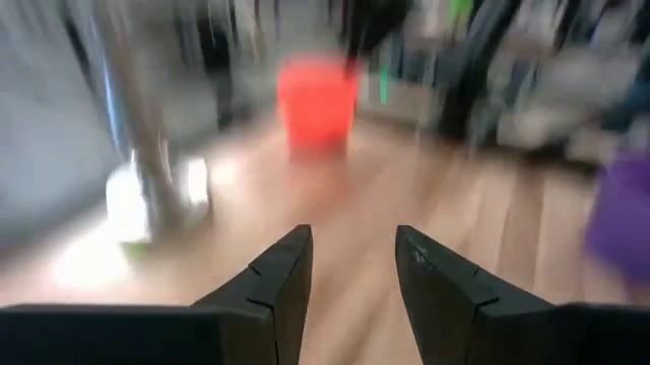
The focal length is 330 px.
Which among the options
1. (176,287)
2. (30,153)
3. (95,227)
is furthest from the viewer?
(30,153)

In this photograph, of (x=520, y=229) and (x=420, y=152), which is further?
(x=420, y=152)

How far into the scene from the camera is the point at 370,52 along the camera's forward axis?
421 mm

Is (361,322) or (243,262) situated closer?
(361,322)

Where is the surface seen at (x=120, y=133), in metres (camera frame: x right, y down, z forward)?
(-0.230, -0.058, 0.363)

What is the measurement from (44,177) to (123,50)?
246.3 centimetres

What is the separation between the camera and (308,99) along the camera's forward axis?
619 millimetres

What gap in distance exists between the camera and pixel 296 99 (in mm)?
609

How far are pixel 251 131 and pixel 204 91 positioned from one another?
10.415ft

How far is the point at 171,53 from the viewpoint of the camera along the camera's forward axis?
3663 mm

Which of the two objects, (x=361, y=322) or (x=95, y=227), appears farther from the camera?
(x=95, y=227)

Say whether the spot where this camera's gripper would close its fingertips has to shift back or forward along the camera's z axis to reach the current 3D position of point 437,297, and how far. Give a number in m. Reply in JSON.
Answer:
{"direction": "back", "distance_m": 0.034}

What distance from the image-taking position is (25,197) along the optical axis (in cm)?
197.8

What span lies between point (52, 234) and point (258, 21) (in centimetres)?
504.2

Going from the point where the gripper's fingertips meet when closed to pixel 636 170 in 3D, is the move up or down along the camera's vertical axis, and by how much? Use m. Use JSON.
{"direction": "up", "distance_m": 0.038}

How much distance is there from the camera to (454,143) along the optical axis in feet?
2.275

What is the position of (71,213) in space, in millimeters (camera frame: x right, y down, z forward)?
(-364, 40, 464)

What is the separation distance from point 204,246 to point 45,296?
0.174 m

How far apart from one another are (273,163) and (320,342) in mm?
355

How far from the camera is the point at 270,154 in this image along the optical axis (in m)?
0.637

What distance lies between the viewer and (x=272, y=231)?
0.459m

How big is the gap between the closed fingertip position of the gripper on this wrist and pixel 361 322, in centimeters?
27.1

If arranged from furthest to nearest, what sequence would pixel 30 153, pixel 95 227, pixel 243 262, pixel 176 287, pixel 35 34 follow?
pixel 35 34, pixel 30 153, pixel 95 227, pixel 243 262, pixel 176 287

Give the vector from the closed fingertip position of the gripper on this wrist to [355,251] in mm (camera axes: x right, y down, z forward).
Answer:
(28, 68, 321)

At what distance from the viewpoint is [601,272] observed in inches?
16.11

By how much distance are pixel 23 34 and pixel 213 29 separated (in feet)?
5.774

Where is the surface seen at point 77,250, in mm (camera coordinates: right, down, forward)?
(-322, 85, 420)
